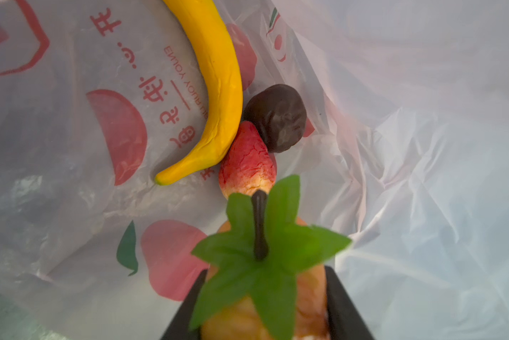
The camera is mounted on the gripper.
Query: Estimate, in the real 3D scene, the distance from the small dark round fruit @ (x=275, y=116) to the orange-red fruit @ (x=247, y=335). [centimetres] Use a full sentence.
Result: The distance of the small dark round fruit @ (x=275, y=116) from the orange-red fruit @ (x=247, y=335) is about 17.2 cm.
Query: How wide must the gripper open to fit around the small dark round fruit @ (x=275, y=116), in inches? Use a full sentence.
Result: The small dark round fruit @ (x=275, y=116) is approximately 2.3 in in width.
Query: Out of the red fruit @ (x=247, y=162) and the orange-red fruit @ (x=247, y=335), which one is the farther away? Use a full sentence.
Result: Of the red fruit @ (x=247, y=162) and the orange-red fruit @ (x=247, y=335), the camera is farther from the red fruit.
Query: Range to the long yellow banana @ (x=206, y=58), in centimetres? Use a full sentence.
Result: Seen from the camera, the long yellow banana @ (x=206, y=58) lies at a depth of 19.6 cm.
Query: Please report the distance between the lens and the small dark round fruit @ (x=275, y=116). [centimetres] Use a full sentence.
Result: Measured from the camera, the small dark round fruit @ (x=275, y=116) is 21.9 cm away.
